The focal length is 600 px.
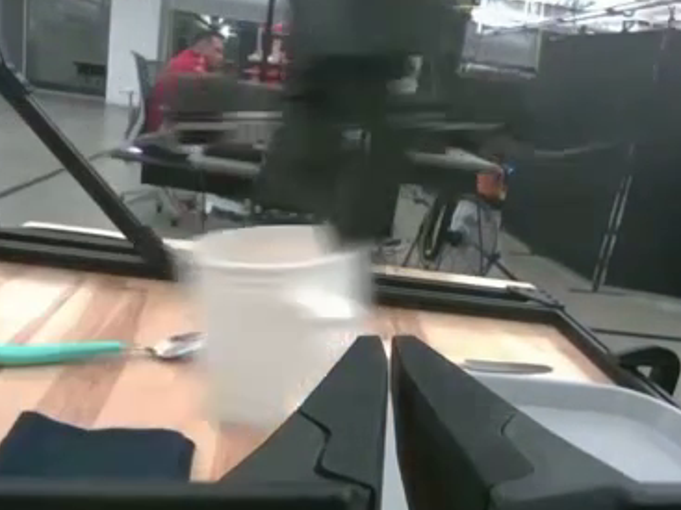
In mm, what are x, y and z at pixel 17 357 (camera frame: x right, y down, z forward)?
(-261, 82, 478)

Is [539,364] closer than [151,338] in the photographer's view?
No

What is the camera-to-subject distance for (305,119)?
295 millimetres

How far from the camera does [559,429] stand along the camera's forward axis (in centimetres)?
51.5

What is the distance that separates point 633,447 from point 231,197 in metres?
0.90

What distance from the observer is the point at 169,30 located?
4.38 metres

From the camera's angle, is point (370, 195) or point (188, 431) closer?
point (370, 195)

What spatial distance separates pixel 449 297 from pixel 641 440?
31.0 cm

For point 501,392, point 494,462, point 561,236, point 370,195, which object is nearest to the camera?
point 494,462

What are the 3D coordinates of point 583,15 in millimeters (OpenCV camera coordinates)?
(1796, -1770, 4451)

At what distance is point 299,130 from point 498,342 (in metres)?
0.48

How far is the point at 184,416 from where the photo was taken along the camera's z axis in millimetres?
453

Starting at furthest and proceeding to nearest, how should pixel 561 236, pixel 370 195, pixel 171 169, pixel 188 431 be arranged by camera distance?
pixel 561 236 > pixel 171 169 > pixel 188 431 > pixel 370 195

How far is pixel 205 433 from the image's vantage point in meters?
0.44

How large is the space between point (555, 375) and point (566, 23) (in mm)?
4496

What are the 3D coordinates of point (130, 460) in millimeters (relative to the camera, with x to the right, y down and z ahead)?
(-135, 133, 384)

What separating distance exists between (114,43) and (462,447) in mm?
4884

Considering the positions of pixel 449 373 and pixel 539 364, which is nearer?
pixel 449 373

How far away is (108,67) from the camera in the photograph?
14.501 feet

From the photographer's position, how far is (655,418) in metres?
0.53

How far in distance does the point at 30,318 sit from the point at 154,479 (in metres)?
0.28

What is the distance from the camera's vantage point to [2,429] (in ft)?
1.31

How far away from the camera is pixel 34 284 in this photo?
642mm
